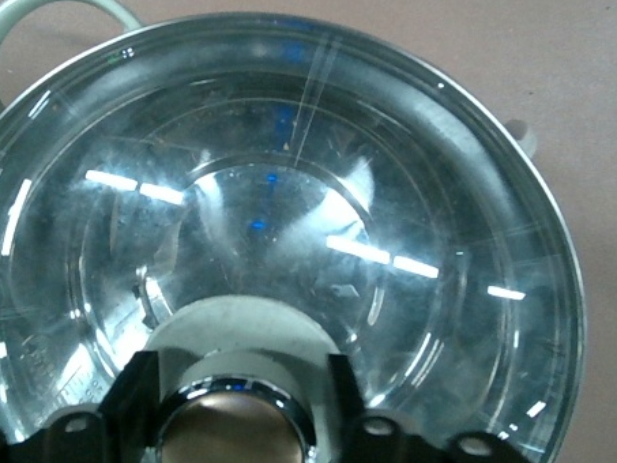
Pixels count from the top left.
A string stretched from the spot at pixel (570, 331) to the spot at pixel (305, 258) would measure 4.6 inches.
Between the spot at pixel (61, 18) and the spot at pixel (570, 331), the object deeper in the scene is the spot at pixel (61, 18).
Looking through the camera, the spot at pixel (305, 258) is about 10.3 inches away.
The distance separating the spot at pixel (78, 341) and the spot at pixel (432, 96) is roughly 7.2 inches.
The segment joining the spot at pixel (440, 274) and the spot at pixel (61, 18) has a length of 10.0 inches.
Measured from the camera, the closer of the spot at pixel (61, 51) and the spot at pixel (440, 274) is the spot at pixel (440, 274).
